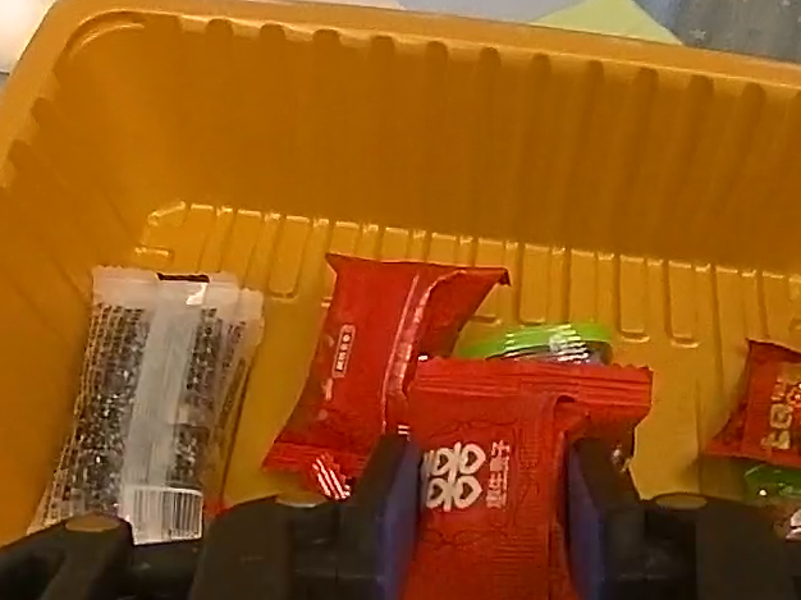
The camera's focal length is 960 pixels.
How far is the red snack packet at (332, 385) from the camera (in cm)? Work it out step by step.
Actual span ≈ 6.6 cm
Endpoints: (272, 469), (422, 262)
Span in pixels = √((422 - 272)² + (469 - 262)²) = 256 px
Depth = focal length · actual span / span in pixels = 960 · 6.6 / 256 = 24.8 cm
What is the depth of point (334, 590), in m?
0.098
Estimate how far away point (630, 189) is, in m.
0.285
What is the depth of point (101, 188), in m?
0.262
